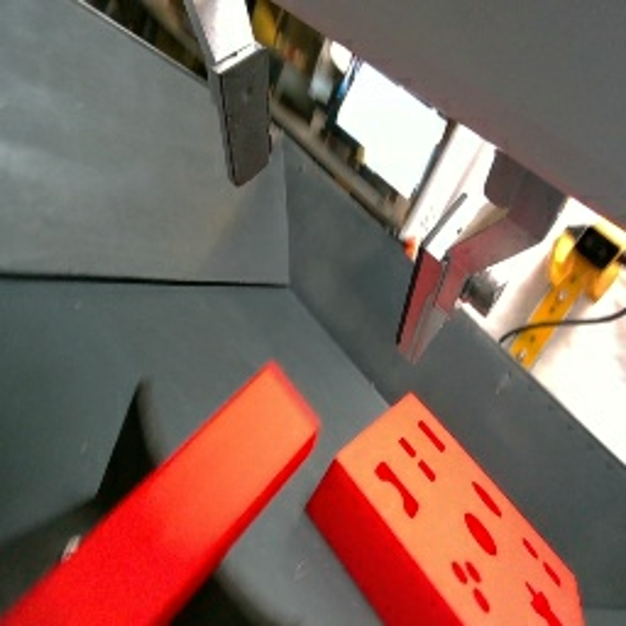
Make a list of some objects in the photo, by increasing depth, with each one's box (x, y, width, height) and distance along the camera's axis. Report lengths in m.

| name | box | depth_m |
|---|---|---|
| red rectangular block | [0, 364, 318, 262] | 0.154 |
| red box with holes | [308, 396, 276, 230] | 0.305 |
| yellow metal bracket | [509, 223, 117, 146] | 0.494 |

